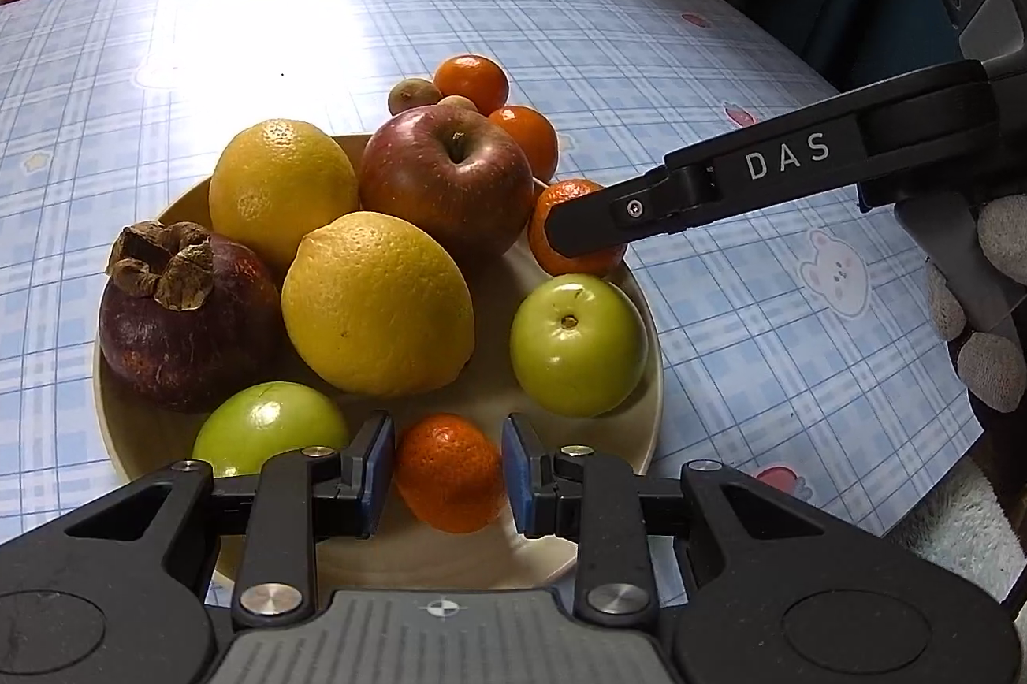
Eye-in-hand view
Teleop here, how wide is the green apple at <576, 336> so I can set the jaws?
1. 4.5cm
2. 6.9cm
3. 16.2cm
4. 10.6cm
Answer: 1
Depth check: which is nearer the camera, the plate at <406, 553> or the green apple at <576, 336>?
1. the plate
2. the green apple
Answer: 1
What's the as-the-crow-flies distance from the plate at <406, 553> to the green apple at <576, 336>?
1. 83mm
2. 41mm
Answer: 1
